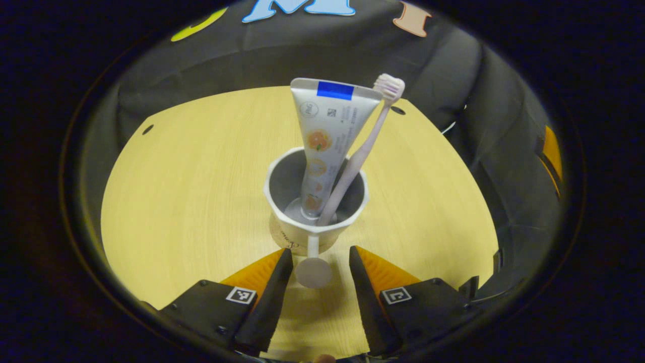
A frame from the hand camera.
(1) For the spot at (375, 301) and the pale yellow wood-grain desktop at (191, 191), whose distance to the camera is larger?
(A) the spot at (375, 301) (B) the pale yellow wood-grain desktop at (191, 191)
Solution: (B) the pale yellow wood-grain desktop at (191, 191)
